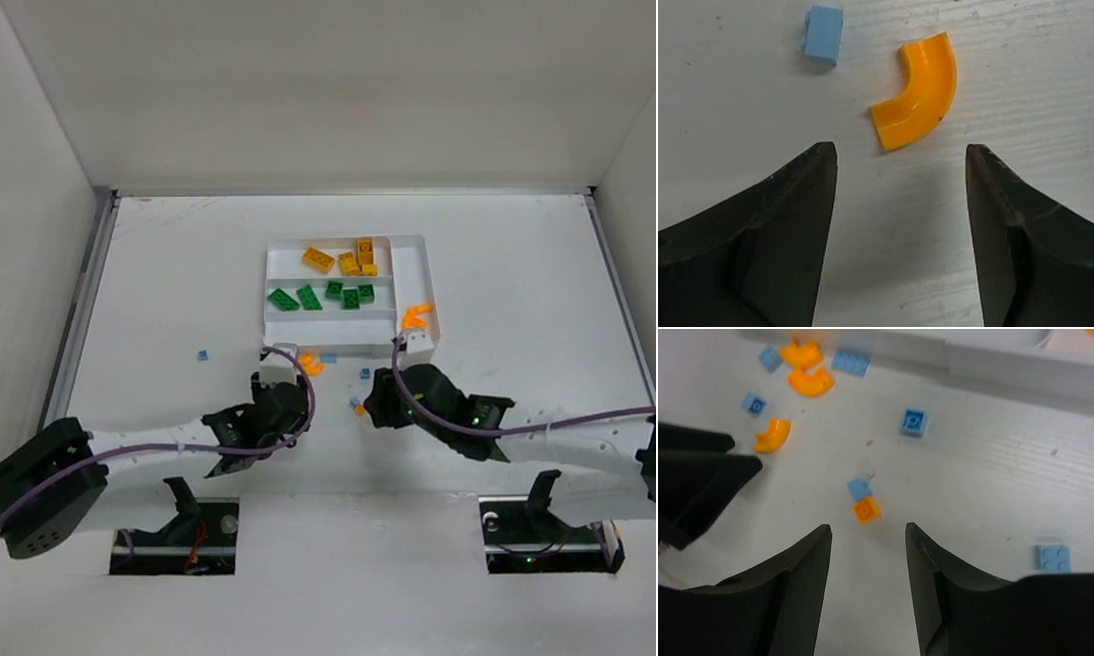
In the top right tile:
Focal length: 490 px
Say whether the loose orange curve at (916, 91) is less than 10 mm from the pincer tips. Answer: nope
